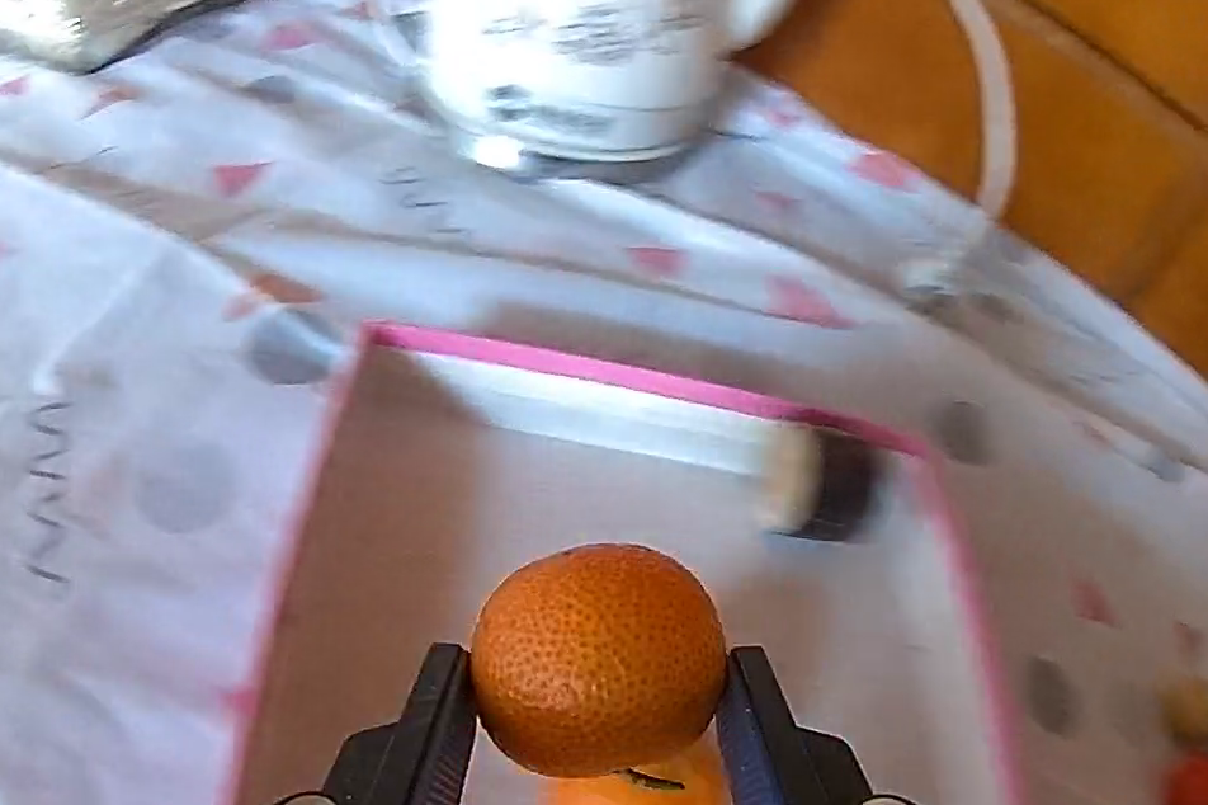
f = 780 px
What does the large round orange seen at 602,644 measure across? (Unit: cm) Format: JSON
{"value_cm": 3.7}
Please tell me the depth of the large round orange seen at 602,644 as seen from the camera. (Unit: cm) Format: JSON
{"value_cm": 10.3}
